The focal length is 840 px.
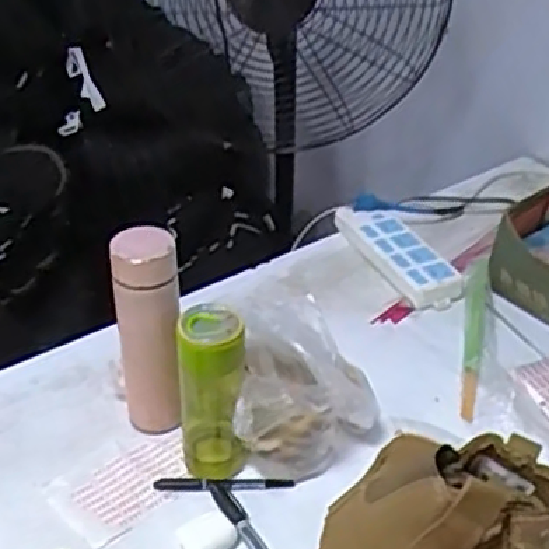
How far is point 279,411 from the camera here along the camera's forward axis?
815mm

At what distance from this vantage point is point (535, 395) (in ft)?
3.228

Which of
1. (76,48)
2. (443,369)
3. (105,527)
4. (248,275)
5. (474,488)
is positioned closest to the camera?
(474,488)

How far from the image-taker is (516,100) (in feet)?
5.125

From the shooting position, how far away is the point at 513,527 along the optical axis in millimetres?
494

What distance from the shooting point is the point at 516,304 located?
45.46 inches

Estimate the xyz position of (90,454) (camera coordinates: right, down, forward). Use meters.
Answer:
(-0.204, 0.199, 0.917)

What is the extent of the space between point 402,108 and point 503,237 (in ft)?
1.746

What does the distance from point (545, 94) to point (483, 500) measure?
1.212 m

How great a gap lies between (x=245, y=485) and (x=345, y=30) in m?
0.916

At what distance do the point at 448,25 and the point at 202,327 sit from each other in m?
0.893

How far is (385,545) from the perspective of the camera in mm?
521

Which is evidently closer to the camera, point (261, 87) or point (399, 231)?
point (399, 231)

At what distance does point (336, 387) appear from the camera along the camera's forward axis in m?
0.888

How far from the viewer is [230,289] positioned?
1.205m

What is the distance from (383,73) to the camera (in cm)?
156.8

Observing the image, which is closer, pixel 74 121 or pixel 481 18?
pixel 481 18

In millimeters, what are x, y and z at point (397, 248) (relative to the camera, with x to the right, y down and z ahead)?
(177, -37, 1234)

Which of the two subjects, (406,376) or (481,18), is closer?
(406,376)

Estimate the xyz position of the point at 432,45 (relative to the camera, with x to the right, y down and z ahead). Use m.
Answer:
(0.273, -0.397, 1.507)

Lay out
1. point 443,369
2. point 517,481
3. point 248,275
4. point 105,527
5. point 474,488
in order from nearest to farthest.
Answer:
point 474,488
point 517,481
point 105,527
point 443,369
point 248,275

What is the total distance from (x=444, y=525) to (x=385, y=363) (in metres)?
0.610

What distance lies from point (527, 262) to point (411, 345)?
0.593 feet
